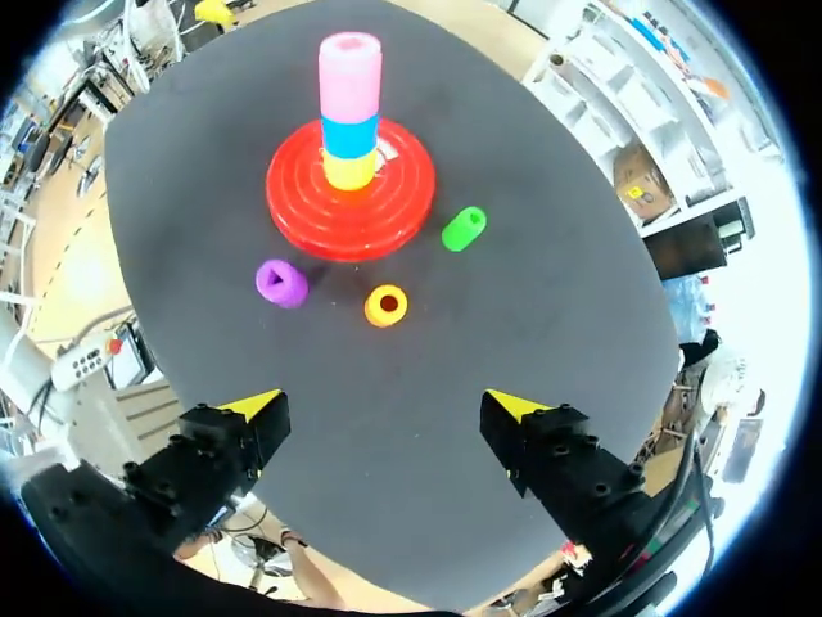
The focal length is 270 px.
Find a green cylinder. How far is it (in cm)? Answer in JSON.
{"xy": [466, 225], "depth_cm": 21.7}
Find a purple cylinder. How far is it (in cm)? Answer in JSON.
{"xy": [280, 283], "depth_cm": 19.1}
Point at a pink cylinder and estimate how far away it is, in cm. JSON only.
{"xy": [341, 70], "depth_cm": 10.6}
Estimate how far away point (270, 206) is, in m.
0.23
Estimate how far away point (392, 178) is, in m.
0.24
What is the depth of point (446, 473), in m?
0.24
